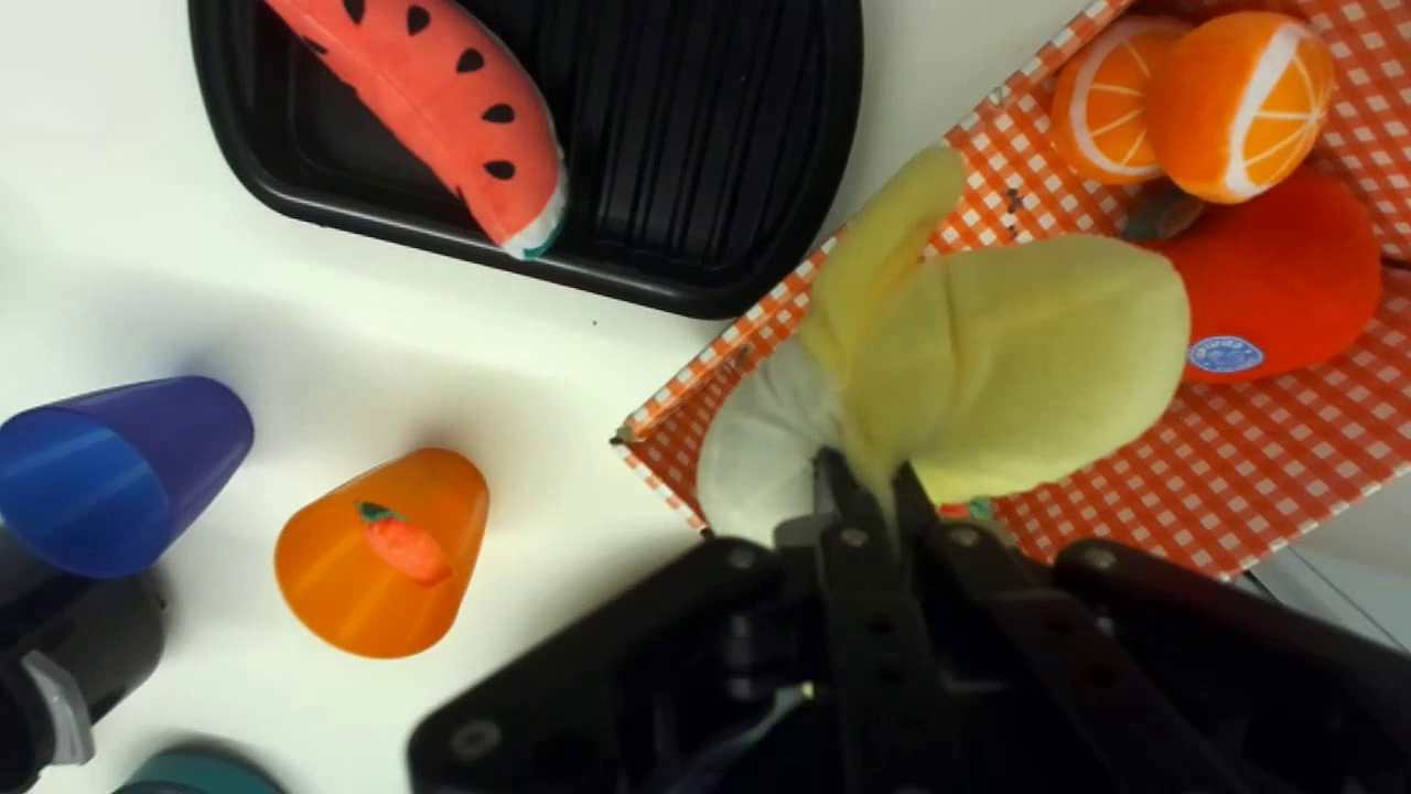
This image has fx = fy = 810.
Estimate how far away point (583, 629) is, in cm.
10.5
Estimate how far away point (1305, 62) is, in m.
0.234
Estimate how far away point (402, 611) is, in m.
0.376
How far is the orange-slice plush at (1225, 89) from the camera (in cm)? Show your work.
True size: about 5.1 cm
Opposite edges: (1178, 42), (1300, 164)
Apparent size = sqrt((1300 - 1178)^2 + (164 - 42)^2) = 173 px
Distance = focal length * true size / apparent size = 810 * 5.1 / 173 = 23.9 cm
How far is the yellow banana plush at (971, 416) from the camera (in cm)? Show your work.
True size: about 6.0 cm
Opposite edges: (812, 303), (1059, 478)
Apparent size = sqrt((1059 - 812)^2 + (478 - 303)^2) = 303 px
Distance = focal length * true size / apparent size = 810 * 6.0 / 303 = 16.0 cm
